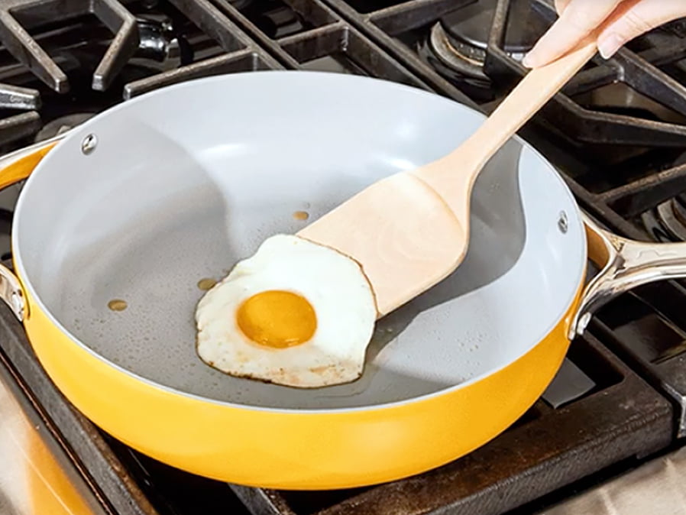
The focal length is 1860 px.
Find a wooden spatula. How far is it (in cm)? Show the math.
Position in the image: (433, 198)
Edges: (364, 267), (593, 39)
Size in the image = √((593 − 364)² + (267 − 39)²) = 323 px
Physical size ≈ 16.2 cm
Distance = focal length × physical size / size in the image = 1860 × 16.2 / 323 = 93.3 cm
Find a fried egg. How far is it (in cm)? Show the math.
Position in the image: (289, 316)
Edges: (197, 328), (374, 306)
Size in the image = √((374 − 197)² + (328 − 306)²) = 178 px
Physical size ≈ 8.7 cm
Distance = focal length × physical size / size in the image = 1860 × 8.7 / 178 = 90.9 cm
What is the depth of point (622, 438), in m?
0.866
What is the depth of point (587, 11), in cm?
91.0
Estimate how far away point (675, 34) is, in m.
1.162
